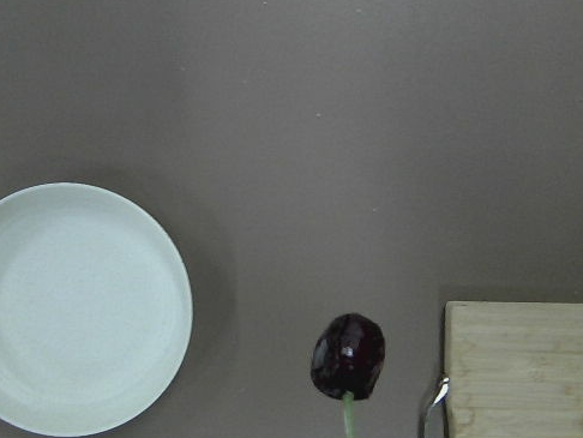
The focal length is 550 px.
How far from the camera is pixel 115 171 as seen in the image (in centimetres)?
46.3

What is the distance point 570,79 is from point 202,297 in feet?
1.191

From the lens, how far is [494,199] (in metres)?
0.474

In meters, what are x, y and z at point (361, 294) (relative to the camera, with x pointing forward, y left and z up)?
(0.469, -0.059, -0.064)

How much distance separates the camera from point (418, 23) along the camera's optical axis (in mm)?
475

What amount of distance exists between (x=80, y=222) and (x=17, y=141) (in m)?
0.089

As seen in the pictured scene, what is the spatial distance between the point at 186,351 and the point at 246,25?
278mm

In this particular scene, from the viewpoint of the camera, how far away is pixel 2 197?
0.459 metres

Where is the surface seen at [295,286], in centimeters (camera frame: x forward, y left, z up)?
(46.7, -0.3, -5.7)

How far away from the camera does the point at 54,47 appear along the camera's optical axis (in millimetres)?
462

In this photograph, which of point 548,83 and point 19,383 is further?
point 548,83

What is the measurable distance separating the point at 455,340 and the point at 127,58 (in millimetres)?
359

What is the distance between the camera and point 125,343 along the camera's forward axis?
45.5 cm

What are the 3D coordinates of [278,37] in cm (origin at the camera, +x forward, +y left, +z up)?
(47.0, 1.1, 15.3)

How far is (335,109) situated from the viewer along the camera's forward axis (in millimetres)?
471

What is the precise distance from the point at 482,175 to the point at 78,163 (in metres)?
0.341

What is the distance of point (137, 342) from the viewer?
455 millimetres

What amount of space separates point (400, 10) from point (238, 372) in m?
0.335

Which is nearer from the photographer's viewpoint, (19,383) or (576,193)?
(19,383)

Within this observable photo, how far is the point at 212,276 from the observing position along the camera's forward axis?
46.4 cm
